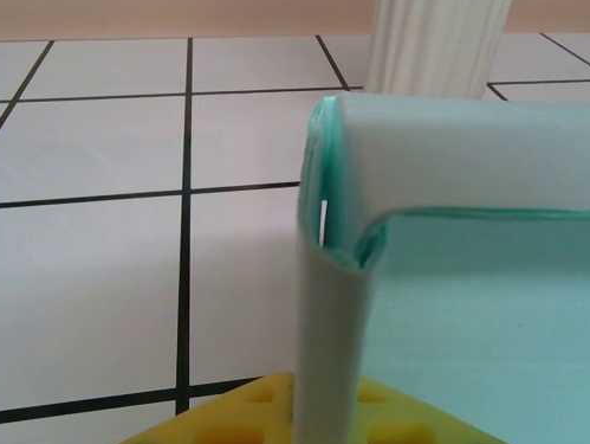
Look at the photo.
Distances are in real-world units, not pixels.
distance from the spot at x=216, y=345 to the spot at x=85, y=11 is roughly 33.3 cm
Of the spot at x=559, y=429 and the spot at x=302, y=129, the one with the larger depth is the spot at x=302, y=129.
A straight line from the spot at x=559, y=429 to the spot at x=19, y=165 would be 24.0 cm long.
